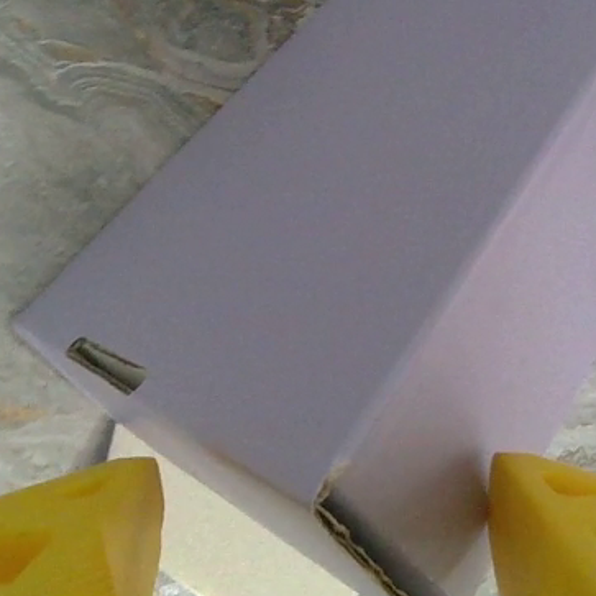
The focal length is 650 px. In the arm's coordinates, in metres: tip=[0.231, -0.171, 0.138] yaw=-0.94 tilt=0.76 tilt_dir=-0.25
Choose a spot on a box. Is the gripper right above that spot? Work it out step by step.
Box: at (360, 294)
Going straight down, the gripper lands at: (320, 492)
Offset right in the image ≈ 0.010 m
Offset up in the image ≈ 0.029 m
Image right, in the arm's axes = (cos(yaw), sin(yaw)) = (cos(-0.94), sin(-0.94)) = (0.590, -0.808)
Image up, in the arm's axes = (-sin(yaw), cos(yaw)) = (0.808, 0.590)
Move = offset right · image right + offset up · image up = 0.010 · (0.590, -0.808) + 0.029 · (0.808, 0.590) = (0.029, 0.009) m
Goal = tip + move = (0.231, -0.171) + (0.029, 0.009) = (0.260, -0.162) m
Distance to move = √(0.029² + 0.009²) = 0.030 m
Lined up (within 0.02 m)? 0.030 ≥ 0.02, so no
